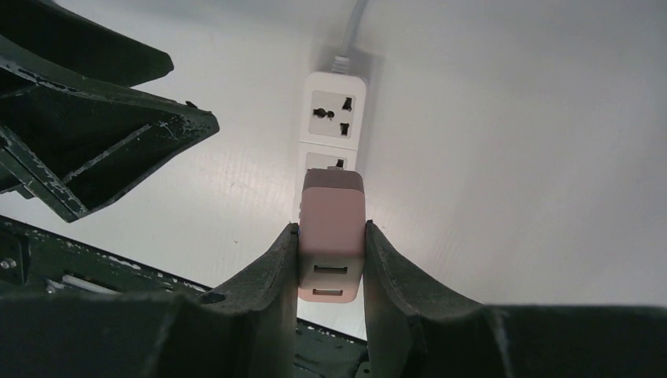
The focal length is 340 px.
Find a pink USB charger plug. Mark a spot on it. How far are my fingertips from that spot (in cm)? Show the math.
Where the fingertips would meet: pixel (332, 227), depth ≈ 14.9 cm
Pink USB charger plug: pixel (332, 227), depth ≈ 13.0 cm
Ahead = object depth − fingertip depth = 13.0 − 14.9 = -1.9 cm
Right of the fingertips ≈ 0.0 cm
Down from the fingertips ≈ -0.2 cm
Straight-line distance = √(ahead² + right² + down²) = √((-1.9)² + 0.0² + (-0.2)²) = 1.9 cm
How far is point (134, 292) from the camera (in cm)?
39.6
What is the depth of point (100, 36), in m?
0.203
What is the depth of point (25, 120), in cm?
13.3
